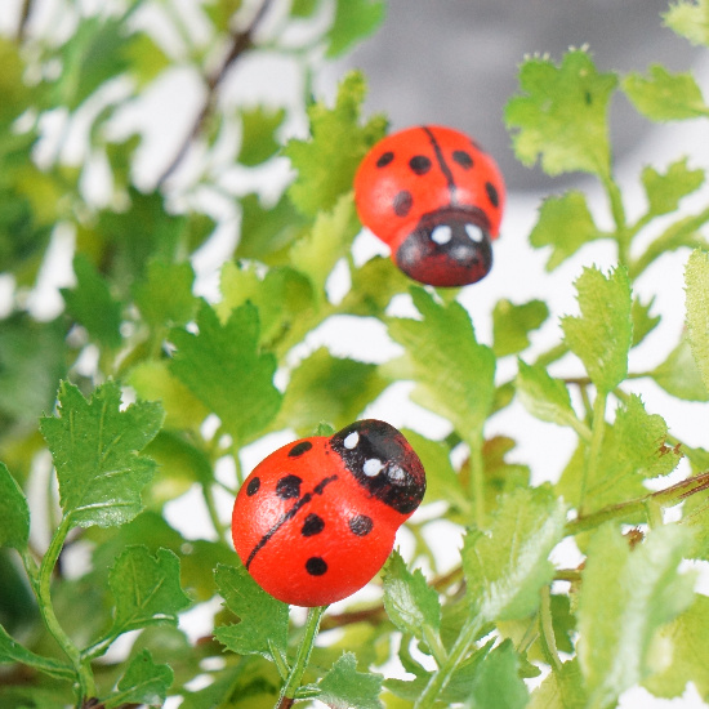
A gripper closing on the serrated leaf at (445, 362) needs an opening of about 0.6 centimetres.
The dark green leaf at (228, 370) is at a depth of 8.3 centimetres.
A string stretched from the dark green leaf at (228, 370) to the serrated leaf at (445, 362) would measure 1.5 centimetres.
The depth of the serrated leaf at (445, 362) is 8.7 centimetres.
